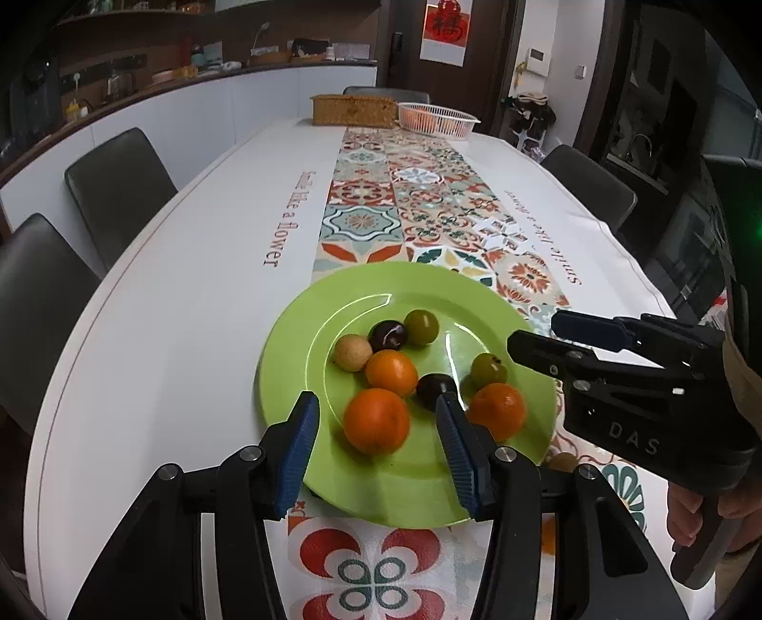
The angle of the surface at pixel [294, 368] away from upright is 73°.
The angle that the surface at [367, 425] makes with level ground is 29°.
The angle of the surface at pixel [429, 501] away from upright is 73°.
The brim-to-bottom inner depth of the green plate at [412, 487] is 1.6cm.
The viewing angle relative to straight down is 43°.
